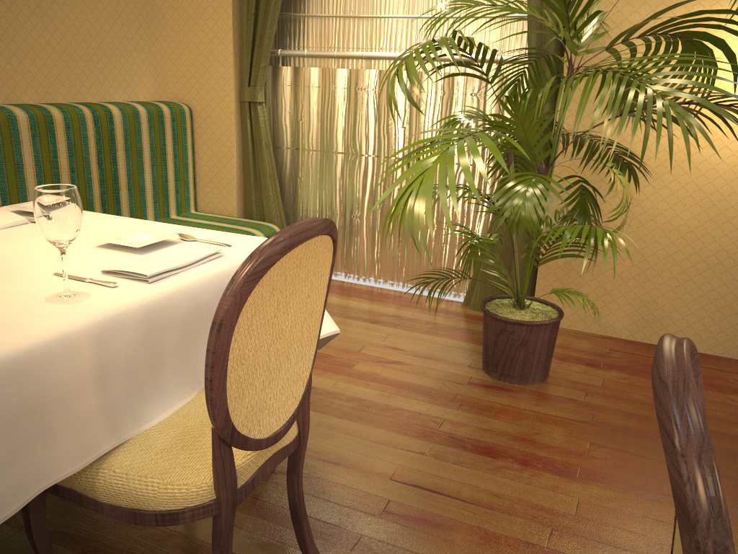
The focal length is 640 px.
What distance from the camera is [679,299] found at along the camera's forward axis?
3083 mm

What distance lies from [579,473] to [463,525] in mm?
505

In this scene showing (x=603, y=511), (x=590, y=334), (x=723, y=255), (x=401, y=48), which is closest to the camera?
(x=603, y=511)

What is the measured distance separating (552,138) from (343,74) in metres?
1.41

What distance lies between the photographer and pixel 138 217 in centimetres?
363

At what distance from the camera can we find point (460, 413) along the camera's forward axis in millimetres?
2441

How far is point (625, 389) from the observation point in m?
2.69

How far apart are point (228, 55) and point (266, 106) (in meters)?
0.37

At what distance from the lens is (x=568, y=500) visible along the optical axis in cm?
196

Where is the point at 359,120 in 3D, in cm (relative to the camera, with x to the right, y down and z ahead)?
(-5, -90, 370)

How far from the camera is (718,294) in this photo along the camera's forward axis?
9.87ft

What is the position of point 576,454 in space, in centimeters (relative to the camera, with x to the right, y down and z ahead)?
(71, 61, 220)

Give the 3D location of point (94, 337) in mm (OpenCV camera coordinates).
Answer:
(-522, 116, 1214)

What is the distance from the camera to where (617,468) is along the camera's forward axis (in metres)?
2.13

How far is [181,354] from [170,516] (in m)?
0.36

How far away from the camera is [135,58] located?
3672 mm

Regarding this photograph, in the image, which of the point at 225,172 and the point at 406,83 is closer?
the point at 406,83

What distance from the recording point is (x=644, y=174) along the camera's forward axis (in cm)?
300

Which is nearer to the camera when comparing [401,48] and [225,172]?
[401,48]

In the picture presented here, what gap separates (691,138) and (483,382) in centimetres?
146

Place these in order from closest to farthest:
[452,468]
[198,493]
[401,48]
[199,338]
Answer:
[198,493] → [199,338] → [452,468] → [401,48]

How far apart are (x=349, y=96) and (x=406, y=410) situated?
202cm

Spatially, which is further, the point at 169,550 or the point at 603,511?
the point at 603,511
